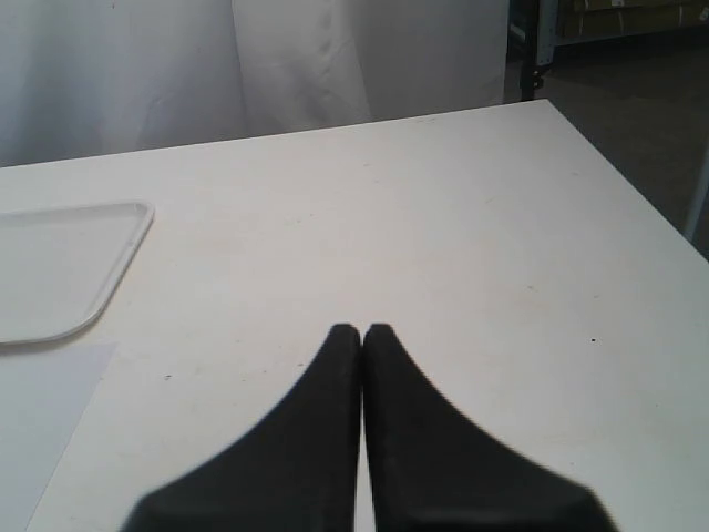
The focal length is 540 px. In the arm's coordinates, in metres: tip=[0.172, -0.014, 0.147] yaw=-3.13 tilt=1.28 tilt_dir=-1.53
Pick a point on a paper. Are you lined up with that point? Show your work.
Paper: pixel (48, 385)
Going straight down, the gripper lands: below the picture
Error right in the picture ≈ -0.218 m
Error up in the picture ≈ 0.159 m
Picture right, in the arm's axes = (cos(yaw), sin(yaw)) = (cos(-3.13), sin(-3.13)) = (-1.000, -0.012)
Picture up, in the arm's axes = (-sin(yaw), cos(yaw)) = (0.012, -1.000)
Move = error right × picture right + error up × picture up = -0.218 × (-1.000, -0.012) + 0.159 × (0.012, -1.000) = (0.220, -0.156) m
Target = tip + move = (0.172, -0.014) + (0.220, -0.156) = (0.392, -0.170) m
Distance to move = √(0.220² + (-0.156)²) = 0.270 m
Lined up (within 0.02 m)? 0.270 ≥ 0.02, so no
